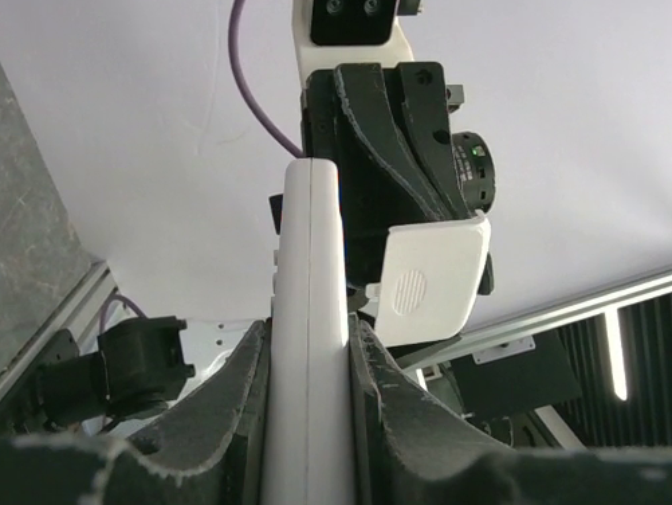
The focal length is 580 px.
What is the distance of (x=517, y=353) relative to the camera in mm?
1087

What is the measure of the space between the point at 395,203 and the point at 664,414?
13.609 ft

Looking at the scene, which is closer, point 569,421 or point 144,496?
point 144,496

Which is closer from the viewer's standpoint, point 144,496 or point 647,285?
point 144,496

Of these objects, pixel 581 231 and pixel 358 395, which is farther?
pixel 581 231

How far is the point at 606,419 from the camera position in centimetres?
442.2

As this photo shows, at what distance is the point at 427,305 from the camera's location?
0.610 feet

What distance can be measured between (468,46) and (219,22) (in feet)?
1.095

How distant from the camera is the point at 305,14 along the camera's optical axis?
0.899ft

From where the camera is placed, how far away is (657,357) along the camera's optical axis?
3603 mm

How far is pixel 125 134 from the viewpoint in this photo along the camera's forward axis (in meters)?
0.767

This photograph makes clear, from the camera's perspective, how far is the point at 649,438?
3963 millimetres

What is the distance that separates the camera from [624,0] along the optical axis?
2.590 ft

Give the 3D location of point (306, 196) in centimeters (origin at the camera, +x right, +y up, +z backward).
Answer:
(-0.8, 1.5, -15.8)

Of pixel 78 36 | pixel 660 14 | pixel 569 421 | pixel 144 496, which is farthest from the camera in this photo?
pixel 569 421

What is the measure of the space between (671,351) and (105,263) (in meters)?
3.559

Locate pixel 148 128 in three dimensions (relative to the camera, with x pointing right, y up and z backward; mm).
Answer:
(-253, 167, -768)

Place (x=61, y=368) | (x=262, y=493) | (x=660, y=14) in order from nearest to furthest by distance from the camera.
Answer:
(x=262, y=493)
(x=61, y=368)
(x=660, y=14)

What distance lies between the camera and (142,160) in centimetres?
78.0

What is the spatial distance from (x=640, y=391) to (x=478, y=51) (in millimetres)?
3820

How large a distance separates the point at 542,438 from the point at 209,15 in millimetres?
5618

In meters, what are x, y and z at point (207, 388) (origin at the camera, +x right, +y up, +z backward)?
(-0.022, -0.023, -0.097)

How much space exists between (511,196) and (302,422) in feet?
2.692
